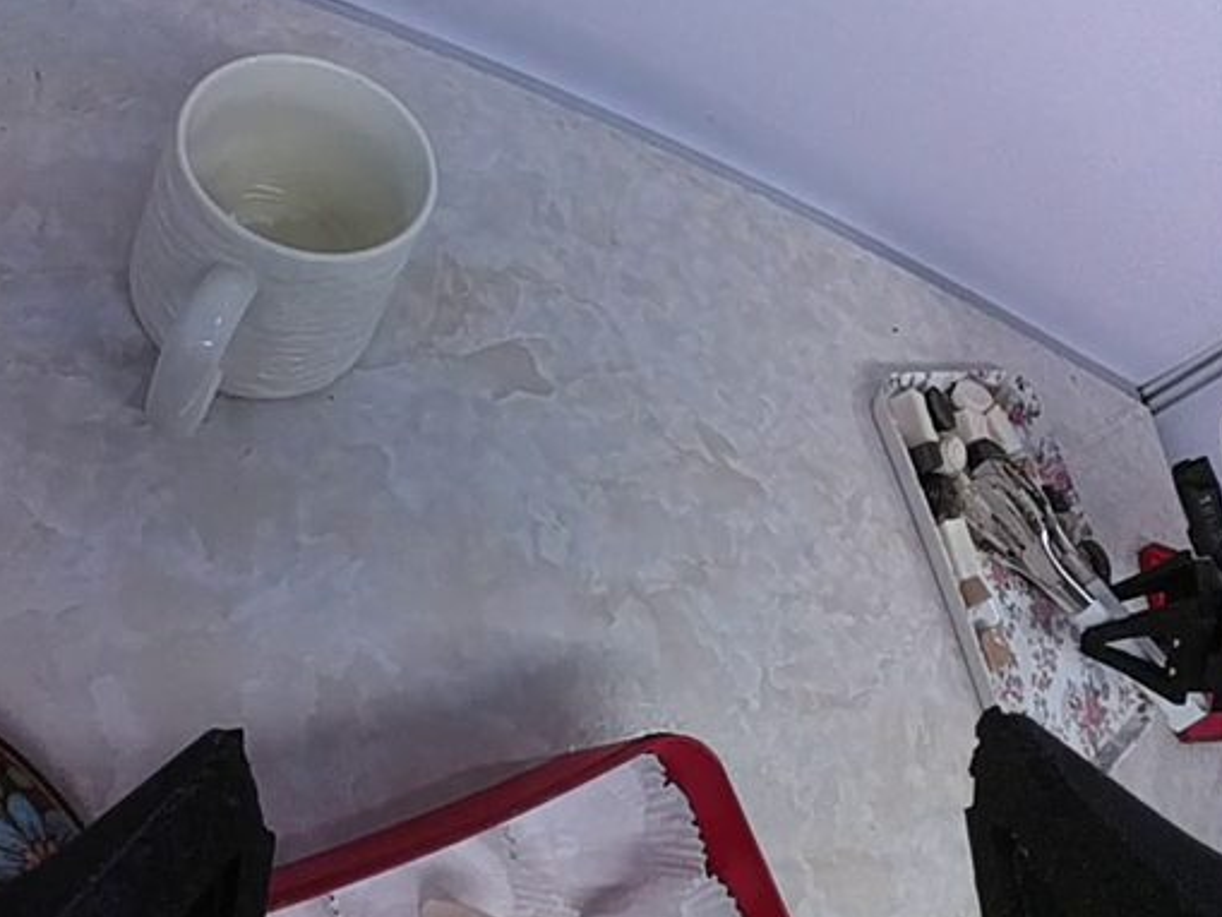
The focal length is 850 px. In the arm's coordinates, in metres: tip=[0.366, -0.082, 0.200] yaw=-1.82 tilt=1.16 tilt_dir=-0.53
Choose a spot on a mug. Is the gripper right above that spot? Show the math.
Mug: at (296, 178)
Going straight down, the gripper lands at: (289, 830)
Gap right in the picture ≈ -0.045 m
Gap up in the picture ≈ 0.226 m
Picture right, in the arm's axes = (cos(yaw), sin(yaw)) = (cos(-1.82), sin(-1.82)) = (-0.247, -0.969)
Picture up, in the arm's axes = (-sin(yaw), cos(yaw)) = (0.969, -0.247)
Move = gap right × picture right + gap up × picture up = -0.045 × (-0.247, -0.969) + 0.226 × (0.969, -0.247) = (0.230, -0.012) m
New position = tip + move = (0.366, -0.082) + (0.230, -0.012) = (0.596, -0.094) m
Distance to move = √(0.230² + (-0.012)²) = 0.230 m
Lined up (within 0.02 m)? 0.230 ≥ 0.02, so no
